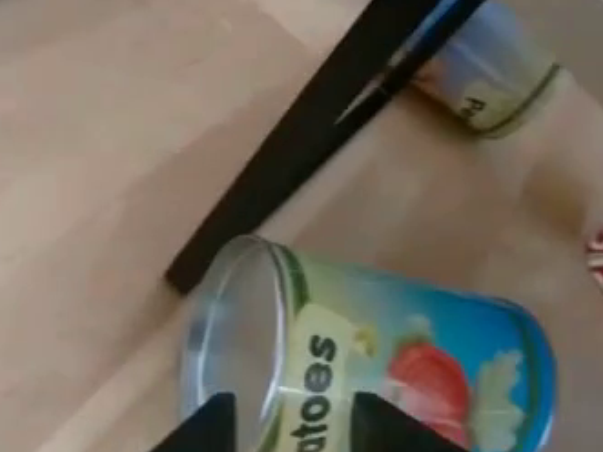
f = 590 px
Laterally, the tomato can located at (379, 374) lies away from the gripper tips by 2.5cm to the right.
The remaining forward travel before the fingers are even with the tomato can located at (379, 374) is 3.3cm.
